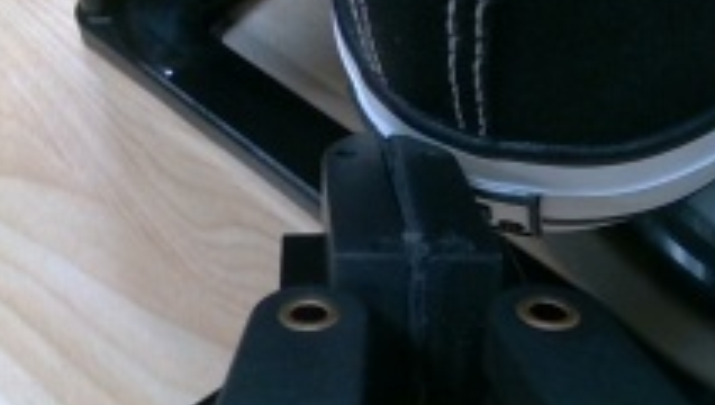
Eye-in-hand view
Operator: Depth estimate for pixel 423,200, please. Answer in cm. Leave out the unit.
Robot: 8.7
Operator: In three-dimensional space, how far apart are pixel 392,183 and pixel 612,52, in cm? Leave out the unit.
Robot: 3.7
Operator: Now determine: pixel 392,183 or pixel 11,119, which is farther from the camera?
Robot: pixel 11,119
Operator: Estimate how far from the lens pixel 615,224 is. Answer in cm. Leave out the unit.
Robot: 13.4
